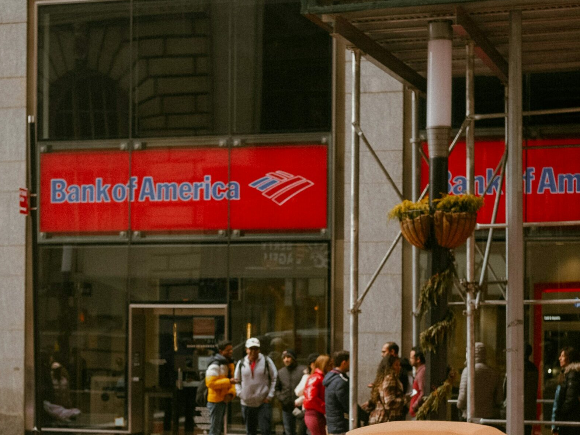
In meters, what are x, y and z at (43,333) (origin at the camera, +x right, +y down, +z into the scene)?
(-4.11, 1.93, 16.83)

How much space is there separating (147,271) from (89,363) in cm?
185

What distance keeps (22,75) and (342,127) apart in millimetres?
5568

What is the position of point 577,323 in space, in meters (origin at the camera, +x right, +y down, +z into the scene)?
(4.11, 1.51, 14.41)

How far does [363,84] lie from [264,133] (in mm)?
1732

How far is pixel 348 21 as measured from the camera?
11269mm

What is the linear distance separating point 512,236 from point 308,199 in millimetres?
5674

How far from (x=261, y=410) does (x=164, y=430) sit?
94.2 inches

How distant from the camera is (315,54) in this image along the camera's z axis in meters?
15.9

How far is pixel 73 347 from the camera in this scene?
55.0 ft

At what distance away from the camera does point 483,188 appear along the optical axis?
15113 millimetres

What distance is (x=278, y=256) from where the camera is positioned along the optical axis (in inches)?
625

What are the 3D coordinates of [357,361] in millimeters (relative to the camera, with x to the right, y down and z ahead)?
(775, 1666, 11661)

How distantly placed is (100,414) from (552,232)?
779cm

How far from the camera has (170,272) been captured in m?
16.3

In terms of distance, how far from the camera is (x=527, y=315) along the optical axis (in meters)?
14.7

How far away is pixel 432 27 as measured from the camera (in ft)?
35.6

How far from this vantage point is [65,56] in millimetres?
16945
